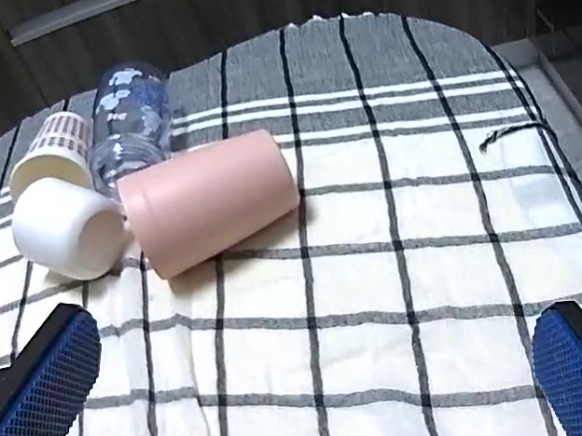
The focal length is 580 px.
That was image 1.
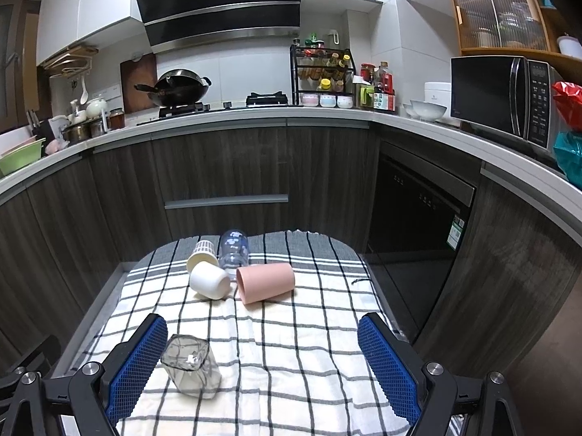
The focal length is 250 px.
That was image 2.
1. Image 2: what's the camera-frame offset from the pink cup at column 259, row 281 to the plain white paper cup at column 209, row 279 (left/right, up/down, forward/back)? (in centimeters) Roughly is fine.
left 10cm, up 0cm, forward 1cm
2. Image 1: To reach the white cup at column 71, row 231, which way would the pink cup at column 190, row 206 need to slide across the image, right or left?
left
